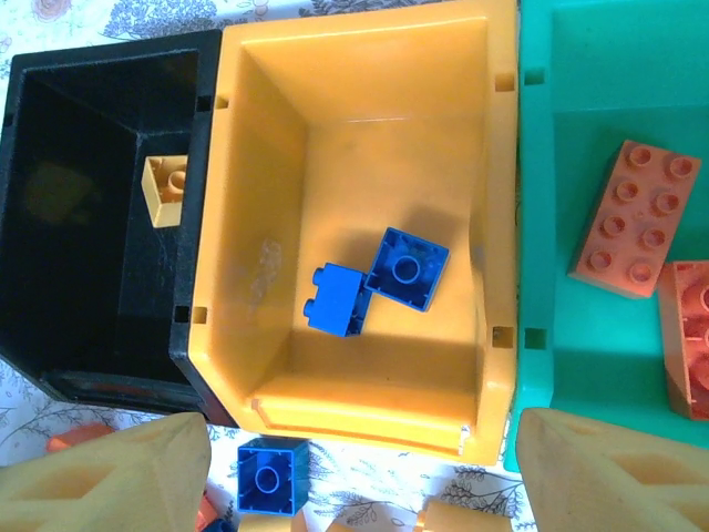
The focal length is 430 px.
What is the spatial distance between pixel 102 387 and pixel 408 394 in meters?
0.160

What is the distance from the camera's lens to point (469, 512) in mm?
206

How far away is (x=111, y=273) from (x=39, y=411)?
11.1 centimetres

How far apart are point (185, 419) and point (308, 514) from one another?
0.178 m

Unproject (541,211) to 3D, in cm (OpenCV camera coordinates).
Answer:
(6.0, -1.8, 14.1)

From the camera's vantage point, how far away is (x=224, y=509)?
24.2 centimetres

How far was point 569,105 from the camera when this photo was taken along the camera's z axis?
0.692 feet

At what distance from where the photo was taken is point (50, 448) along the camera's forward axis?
0.265 meters

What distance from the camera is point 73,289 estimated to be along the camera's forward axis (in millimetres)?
243

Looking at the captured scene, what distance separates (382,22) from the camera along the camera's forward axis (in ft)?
0.542

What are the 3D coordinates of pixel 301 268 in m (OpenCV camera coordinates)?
(-0.031, 0.002, 0.242)

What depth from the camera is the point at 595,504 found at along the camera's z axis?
65 mm

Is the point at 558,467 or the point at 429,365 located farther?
the point at 429,365

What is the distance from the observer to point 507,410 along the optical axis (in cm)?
14.8

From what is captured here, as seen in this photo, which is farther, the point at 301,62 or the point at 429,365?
the point at 429,365

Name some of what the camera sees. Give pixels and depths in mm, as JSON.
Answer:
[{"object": "orange-yellow plastic bin", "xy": [355, 33], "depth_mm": 169}]

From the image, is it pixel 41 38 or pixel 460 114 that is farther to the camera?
pixel 41 38

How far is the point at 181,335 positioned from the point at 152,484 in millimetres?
110
